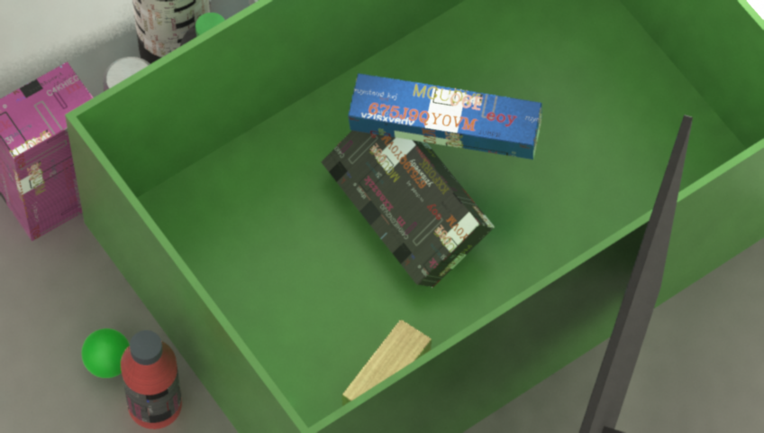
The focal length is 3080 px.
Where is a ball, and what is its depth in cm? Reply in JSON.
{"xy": [104, 352], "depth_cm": 295.1}
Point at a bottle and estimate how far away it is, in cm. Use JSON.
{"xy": [150, 381], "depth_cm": 287.6}
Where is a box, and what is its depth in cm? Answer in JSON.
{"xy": [40, 151], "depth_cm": 292.3}
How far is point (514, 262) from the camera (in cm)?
304.5
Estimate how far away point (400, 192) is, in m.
3.019
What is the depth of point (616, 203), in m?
3.076
